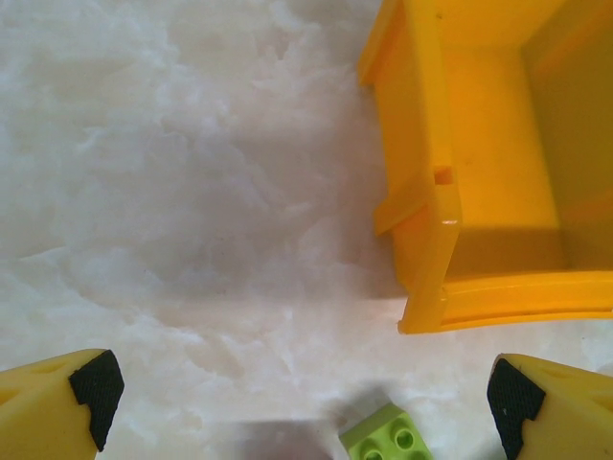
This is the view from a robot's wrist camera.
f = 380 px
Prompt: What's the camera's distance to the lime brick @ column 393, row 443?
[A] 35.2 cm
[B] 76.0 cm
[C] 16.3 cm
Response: [C] 16.3 cm

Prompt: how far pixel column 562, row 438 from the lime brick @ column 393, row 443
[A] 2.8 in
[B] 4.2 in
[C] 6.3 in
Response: [B] 4.2 in

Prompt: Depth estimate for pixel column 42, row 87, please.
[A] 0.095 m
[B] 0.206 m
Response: [B] 0.206 m

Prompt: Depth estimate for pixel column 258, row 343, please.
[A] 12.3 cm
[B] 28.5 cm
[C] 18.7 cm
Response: [C] 18.7 cm

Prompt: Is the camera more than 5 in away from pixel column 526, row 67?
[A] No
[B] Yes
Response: [B] Yes

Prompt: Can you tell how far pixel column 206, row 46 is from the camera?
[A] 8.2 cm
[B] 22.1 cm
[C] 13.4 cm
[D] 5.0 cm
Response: [B] 22.1 cm

